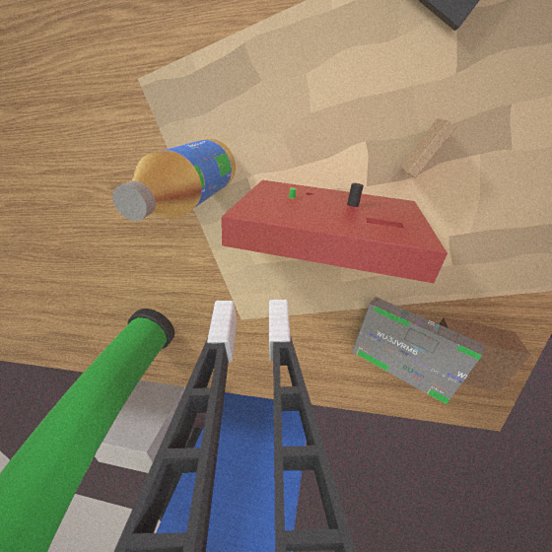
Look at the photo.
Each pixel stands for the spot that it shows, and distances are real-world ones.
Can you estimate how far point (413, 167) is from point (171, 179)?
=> Around 23.5 centimetres
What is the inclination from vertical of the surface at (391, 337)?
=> Around 67 deg
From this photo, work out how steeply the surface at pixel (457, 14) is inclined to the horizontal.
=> Around 0 deg
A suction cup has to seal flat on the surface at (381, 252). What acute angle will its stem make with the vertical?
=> Around 0 deg
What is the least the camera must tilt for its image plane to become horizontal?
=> Around 34 deg
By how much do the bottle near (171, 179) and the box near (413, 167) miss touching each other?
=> Around 20.0 centimetres
